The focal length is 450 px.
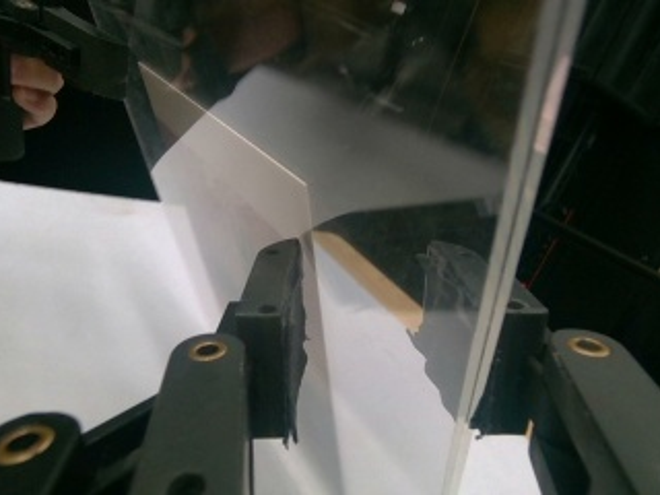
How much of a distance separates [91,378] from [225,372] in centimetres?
28.4

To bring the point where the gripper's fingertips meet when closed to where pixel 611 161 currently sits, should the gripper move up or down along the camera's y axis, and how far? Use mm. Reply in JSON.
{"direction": "up", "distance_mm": 344}

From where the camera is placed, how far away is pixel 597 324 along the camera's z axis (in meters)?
1.650

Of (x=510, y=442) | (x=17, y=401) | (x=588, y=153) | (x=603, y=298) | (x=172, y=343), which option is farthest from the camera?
(x=588, y=153)

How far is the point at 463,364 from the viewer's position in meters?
0.074

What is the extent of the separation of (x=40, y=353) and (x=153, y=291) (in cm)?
11.9

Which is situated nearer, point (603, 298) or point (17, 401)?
point (17, 401)

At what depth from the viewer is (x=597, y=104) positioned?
70.56 inches

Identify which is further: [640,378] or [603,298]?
[603,298]

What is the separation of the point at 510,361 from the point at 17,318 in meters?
0.358

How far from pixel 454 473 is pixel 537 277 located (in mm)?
2158

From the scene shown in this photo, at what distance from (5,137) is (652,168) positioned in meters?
1.848

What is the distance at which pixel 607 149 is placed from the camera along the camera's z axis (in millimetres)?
1796

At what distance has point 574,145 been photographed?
1862 millimetres

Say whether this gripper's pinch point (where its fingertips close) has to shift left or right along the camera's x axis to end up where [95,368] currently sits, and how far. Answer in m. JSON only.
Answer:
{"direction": "left", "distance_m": 0.170}

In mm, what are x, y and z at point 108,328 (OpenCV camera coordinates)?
(-172, 63, 346)

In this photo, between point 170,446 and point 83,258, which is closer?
point 170,446

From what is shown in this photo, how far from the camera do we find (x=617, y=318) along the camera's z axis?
157.9 centimetres

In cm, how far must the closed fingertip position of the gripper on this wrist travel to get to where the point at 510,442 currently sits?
36.4

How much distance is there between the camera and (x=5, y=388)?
10.61 inches

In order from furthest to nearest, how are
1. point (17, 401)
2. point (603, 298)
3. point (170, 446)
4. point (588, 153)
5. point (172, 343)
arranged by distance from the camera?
point (588, 153)
point (603, 298)
point (172, 343)
point (17, 401)
point (170, 446)

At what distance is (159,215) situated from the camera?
55.9 centimetres

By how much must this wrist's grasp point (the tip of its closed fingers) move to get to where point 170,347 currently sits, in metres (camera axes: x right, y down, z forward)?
(-0.134, 0.072, 0.240)

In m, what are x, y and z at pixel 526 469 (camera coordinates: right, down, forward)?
(0.165, 0.185, 0.373)

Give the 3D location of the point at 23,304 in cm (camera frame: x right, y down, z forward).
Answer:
(-23.3, 4.3, 33.8)

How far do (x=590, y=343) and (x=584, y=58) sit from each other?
1929mm

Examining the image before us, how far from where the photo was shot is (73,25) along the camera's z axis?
0.179m
